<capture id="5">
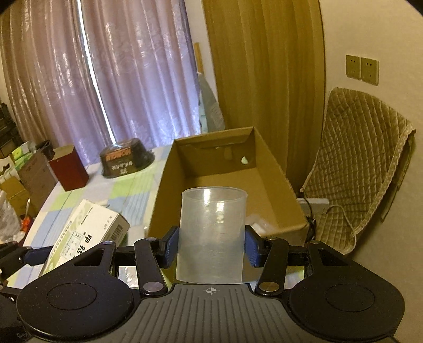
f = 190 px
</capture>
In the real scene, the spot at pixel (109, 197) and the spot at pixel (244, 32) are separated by 29 inches, point to point.
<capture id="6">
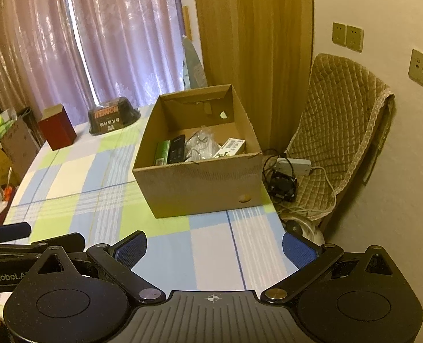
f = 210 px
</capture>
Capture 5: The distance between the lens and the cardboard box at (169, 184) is 15 inches.
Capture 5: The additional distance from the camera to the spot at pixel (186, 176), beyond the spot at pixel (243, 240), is 17 inches.
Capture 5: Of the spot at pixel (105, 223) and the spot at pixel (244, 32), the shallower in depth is the spot at pixel (105, 223).
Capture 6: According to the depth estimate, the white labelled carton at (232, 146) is 18 inches from the camera.
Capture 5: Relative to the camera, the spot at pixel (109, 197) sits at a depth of 22 inches.
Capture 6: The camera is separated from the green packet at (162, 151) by 19 inches.
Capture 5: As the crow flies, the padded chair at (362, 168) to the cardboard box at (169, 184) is 24 inches.
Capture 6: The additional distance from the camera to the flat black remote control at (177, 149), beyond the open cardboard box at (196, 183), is 5 inches.
